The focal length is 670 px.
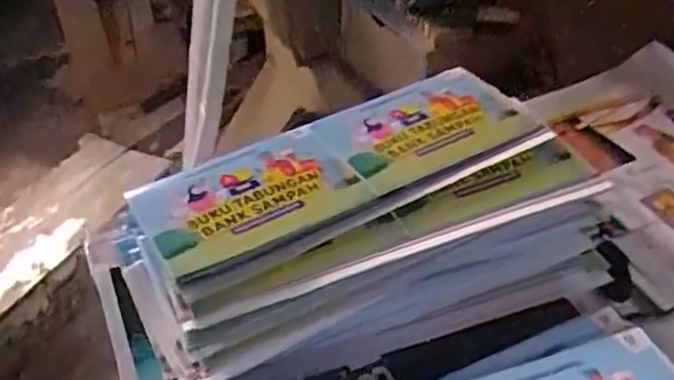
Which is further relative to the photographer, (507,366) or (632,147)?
(632,147)

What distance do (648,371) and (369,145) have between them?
0.25 meters

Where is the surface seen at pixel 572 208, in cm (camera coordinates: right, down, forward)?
(17.3, 1.4, 49.1)

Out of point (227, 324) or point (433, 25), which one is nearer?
point (227, 324)

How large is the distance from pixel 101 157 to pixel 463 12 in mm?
1062

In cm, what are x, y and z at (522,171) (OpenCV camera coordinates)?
(14.1, -1.4, 50.7)

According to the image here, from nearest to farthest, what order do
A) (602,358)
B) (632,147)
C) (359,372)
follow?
1. (602,358)
2. (359,372)
3. (632,147)

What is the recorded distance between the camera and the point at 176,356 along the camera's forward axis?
41.2 cm

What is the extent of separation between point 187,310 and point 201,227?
0.06 meters

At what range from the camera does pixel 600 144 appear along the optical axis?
25.46 inches

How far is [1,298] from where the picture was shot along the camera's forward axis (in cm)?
133.2

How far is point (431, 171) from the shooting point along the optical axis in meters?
0.50

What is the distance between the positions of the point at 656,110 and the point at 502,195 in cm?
27.5

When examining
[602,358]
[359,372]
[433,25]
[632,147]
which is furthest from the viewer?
[433,25]

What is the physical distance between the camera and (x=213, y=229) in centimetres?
45.6

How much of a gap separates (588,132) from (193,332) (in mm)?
442

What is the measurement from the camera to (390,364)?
1.503 ft

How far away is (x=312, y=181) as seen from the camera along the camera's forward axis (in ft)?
1.60

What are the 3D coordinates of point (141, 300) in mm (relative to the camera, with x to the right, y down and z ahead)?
(-132, 74, 448)

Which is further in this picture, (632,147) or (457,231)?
(632,147)

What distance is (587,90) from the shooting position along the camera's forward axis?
691 mm

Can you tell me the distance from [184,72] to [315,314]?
1.46m

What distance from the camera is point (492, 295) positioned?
0.49 meters
